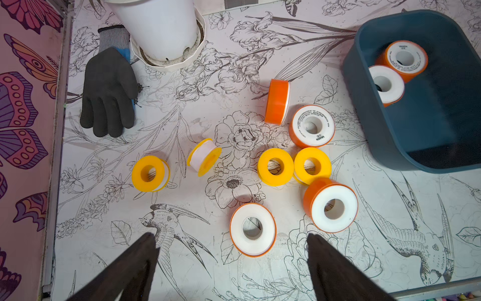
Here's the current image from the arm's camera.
[request] In the camera image, with column numbers increasing leftward, does the printed roll at pixel (311, 128) have a larger or smaller column number than the gripper?
[reply] smaller
[request] If this image were a map with north pointing up, which of the printed roll at pixel (311, 128) or the sealing tape roll at pixel (254, 245) would lie further north?
[reply] the printed roll
